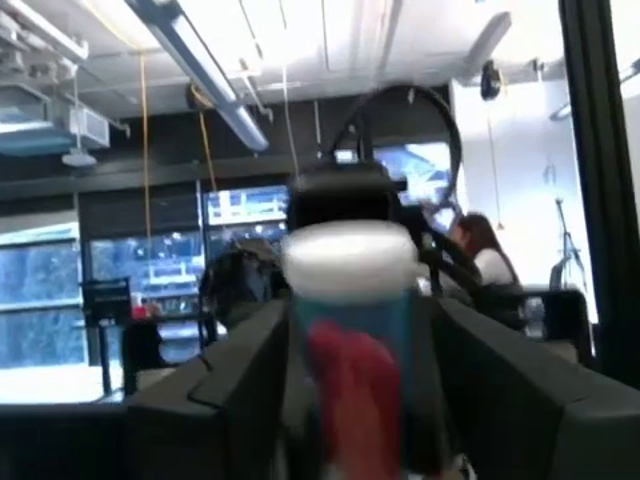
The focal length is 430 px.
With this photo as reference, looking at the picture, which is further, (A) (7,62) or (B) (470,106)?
(B) (470,106)

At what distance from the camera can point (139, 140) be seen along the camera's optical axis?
464.5 centimetres

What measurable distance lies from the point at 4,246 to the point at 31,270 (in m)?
0.397

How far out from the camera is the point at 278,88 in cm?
441.7

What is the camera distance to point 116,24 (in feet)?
10.905

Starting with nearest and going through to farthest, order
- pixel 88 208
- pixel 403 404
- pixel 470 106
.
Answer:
1. pixel 403 404
2. pixel 470 106
3. pixel 88 208

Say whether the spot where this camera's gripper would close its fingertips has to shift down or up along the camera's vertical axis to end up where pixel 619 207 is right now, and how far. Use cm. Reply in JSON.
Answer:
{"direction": "up", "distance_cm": 5.1}

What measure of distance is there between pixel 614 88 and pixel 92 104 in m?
4.888

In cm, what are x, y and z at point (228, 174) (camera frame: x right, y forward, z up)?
(-97.5, 461.6, 70.2)

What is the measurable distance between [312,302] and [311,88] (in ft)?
15.329

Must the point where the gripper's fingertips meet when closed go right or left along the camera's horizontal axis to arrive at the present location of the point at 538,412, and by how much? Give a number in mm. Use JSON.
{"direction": "right", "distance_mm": 22}

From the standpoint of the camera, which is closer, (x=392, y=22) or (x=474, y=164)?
(x=392, y=22)

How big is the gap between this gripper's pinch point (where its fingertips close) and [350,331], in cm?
2.6

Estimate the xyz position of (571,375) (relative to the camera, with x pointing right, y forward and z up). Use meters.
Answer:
(0.038, 0.065, -0.021)

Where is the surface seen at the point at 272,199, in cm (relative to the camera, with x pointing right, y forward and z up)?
(-50.2, 458.6, 42.9)

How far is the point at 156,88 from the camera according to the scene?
13.927ft

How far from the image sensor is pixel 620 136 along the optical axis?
412 millimetres

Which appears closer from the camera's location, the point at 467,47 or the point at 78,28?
the point at 78,28

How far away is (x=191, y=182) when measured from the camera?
458.4 centimetres

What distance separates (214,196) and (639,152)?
3850 mm

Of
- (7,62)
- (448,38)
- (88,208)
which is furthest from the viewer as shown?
(88,208)

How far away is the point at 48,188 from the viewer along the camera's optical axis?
454.4 centimetres

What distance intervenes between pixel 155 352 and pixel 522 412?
160 mm

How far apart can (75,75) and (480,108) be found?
3.692m

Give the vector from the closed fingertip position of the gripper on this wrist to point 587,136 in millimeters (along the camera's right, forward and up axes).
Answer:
(253, 313, 122)

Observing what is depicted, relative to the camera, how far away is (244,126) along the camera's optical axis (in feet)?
11.752

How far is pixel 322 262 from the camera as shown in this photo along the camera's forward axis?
0.275ft
